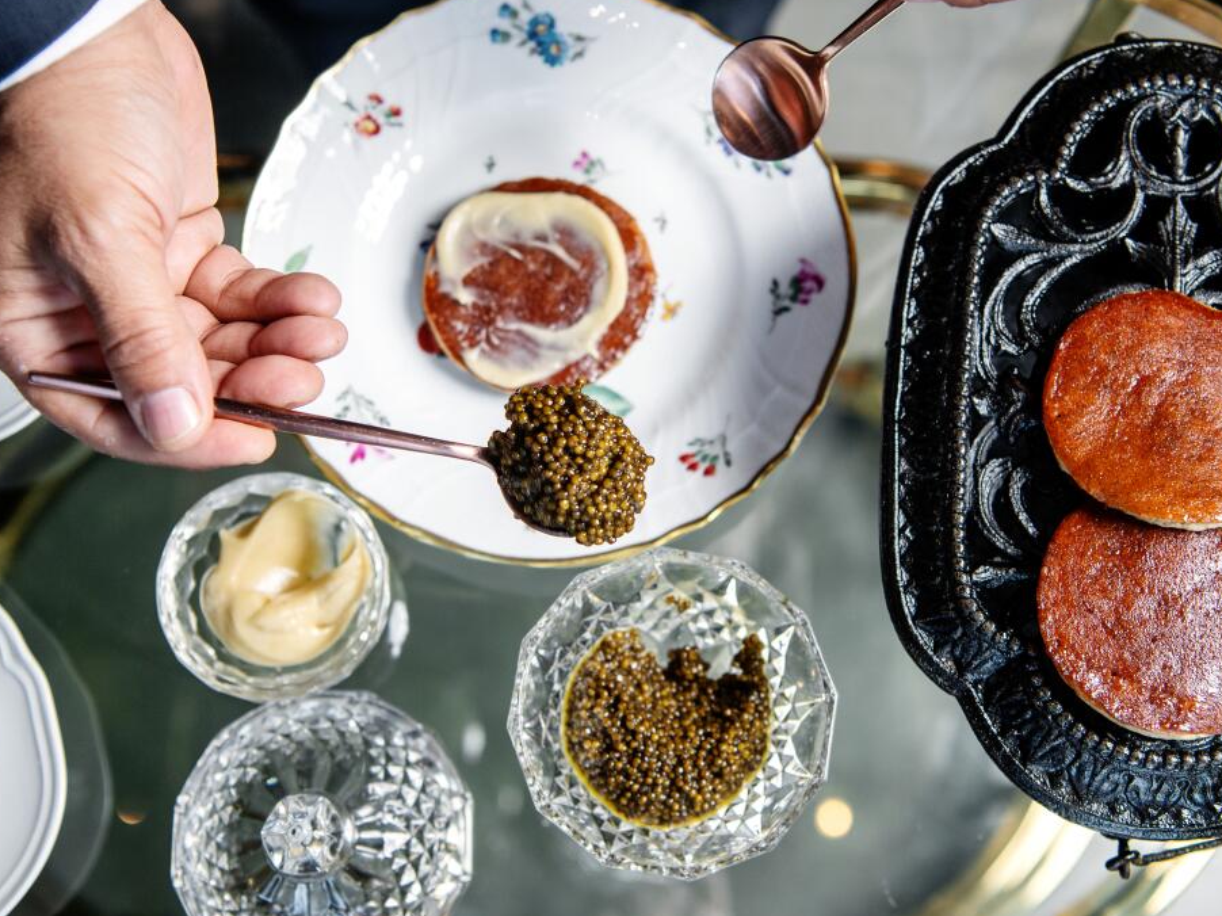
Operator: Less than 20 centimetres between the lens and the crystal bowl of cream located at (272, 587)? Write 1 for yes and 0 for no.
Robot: 0
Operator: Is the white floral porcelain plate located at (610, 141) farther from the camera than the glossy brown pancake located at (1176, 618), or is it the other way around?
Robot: The white floral porcelain plate, I'd say.
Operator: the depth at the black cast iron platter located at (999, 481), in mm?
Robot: Somewhere near 452 millimetres.
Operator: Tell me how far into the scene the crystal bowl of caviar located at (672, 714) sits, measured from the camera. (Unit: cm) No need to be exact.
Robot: Maybe 49 centimetres.
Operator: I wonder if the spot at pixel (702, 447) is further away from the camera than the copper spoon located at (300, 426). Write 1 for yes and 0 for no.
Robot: 1
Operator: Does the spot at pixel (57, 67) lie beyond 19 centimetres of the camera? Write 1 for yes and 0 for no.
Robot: 1
